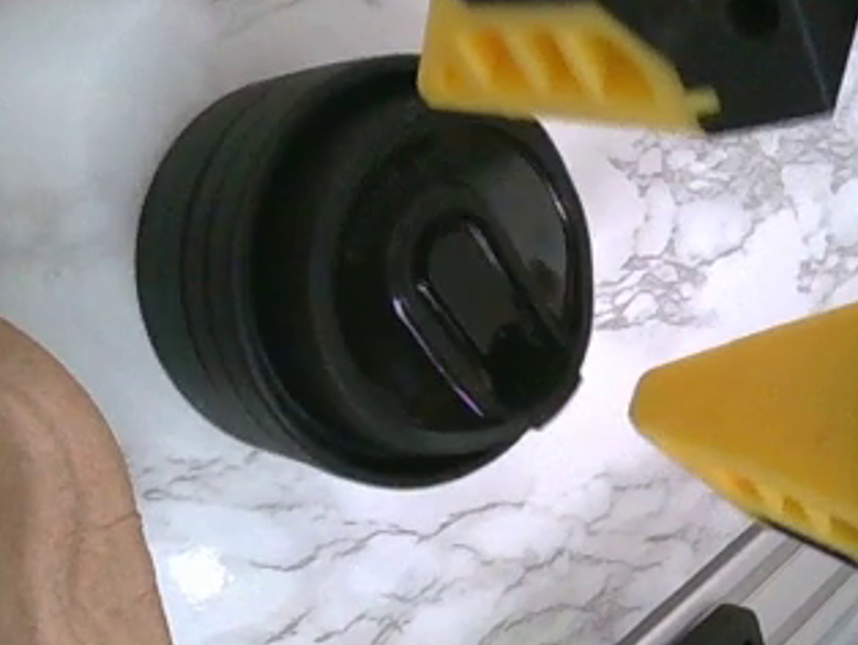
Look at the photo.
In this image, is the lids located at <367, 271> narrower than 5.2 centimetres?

No

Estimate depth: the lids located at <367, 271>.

197 millimetres

